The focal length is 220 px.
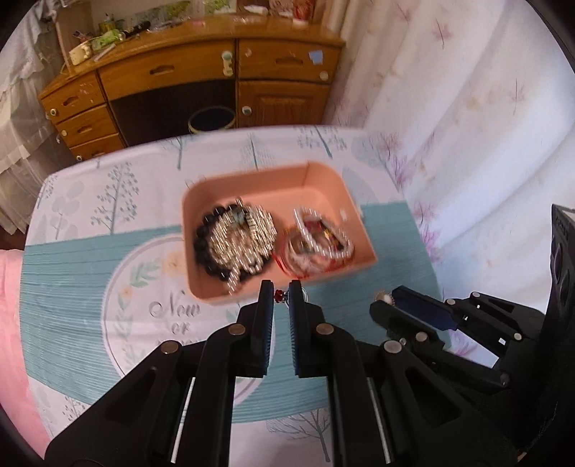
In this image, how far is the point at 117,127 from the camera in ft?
2.100

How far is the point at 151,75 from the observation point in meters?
0.505

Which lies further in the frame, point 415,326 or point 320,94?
point 320,94

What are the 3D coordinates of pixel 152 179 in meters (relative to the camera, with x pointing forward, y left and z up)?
(0.269, 0.182, 0.066)

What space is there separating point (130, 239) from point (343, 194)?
26.2 centimetres

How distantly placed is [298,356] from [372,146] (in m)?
0.374

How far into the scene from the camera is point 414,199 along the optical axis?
433mm

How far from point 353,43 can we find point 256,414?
0.884m

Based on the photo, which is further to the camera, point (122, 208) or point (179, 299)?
point (122, 208)

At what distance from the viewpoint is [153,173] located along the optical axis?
27.4 centimetres

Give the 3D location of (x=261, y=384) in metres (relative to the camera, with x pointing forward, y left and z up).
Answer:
(0.178, 0.020, -0.157)

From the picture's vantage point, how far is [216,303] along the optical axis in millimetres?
181

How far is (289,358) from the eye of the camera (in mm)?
194

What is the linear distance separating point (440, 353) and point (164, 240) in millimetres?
274

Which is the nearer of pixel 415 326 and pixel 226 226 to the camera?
pixel 415 326

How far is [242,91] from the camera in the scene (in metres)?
0.653

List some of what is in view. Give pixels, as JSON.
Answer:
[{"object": "cloth", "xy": [72, 287]}]

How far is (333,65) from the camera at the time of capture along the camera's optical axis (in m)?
0.594
